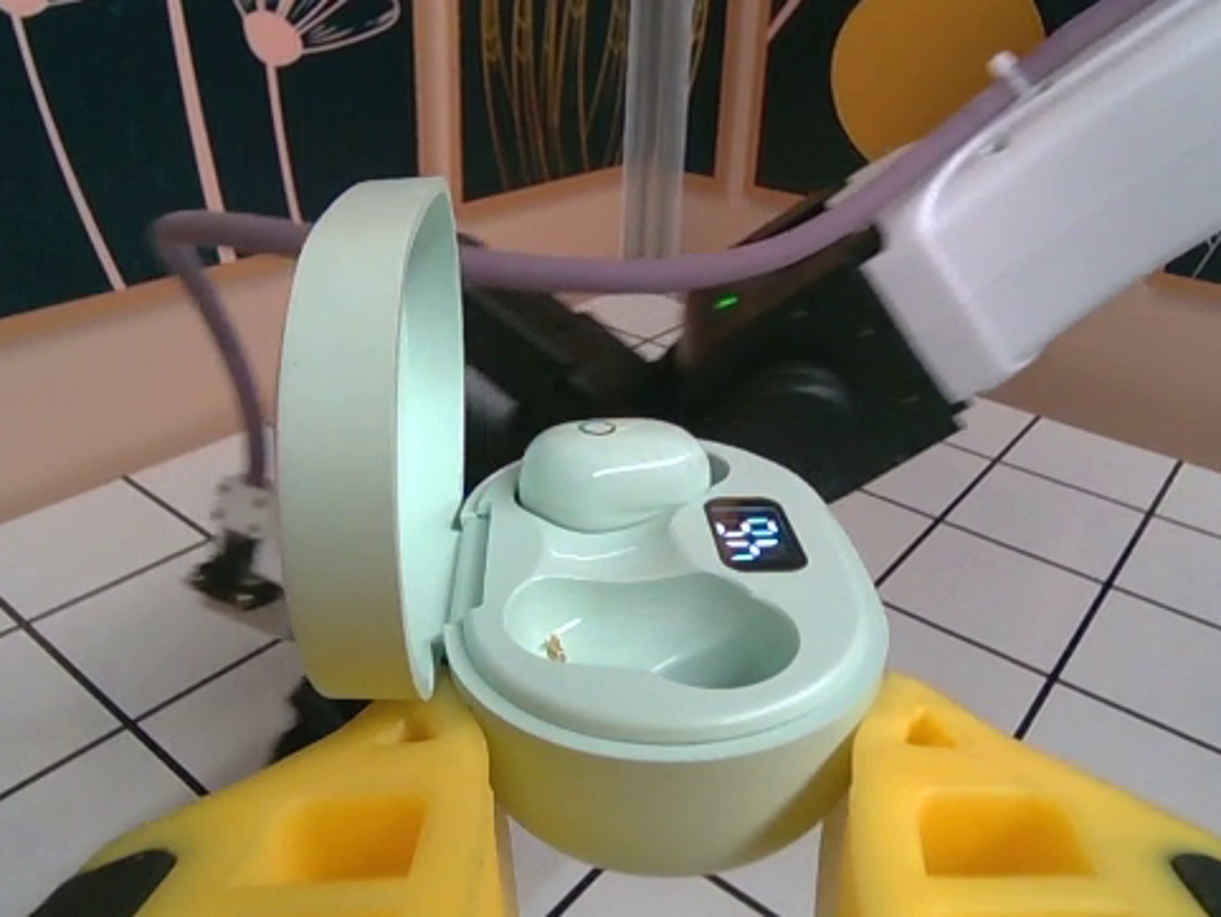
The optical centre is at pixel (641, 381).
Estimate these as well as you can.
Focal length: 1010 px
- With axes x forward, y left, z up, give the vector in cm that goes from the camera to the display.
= 10.2, -1.2, -1.6
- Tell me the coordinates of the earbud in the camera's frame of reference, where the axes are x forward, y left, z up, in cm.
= 10.9, 0.3, -1.0
